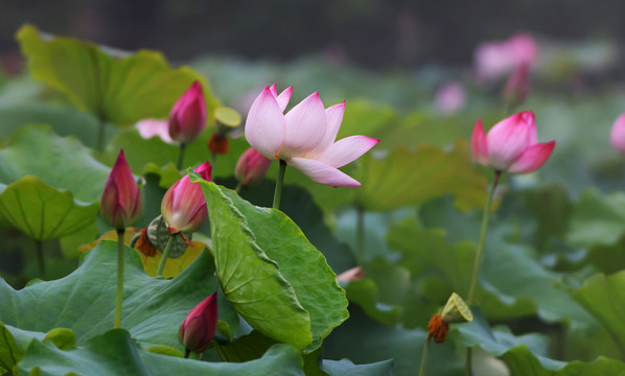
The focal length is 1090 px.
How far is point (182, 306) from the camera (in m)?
1.449
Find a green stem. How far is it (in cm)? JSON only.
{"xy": [482, 238], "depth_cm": 181.5}
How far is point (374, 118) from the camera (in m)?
2.649
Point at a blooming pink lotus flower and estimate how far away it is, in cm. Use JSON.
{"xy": [304, 136], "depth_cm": 147.2}
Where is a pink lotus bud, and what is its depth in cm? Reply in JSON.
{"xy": [511, 145], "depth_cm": 177.7}
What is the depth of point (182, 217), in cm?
143.8
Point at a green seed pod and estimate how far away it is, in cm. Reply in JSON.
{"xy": [163, 238], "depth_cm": 151.4}
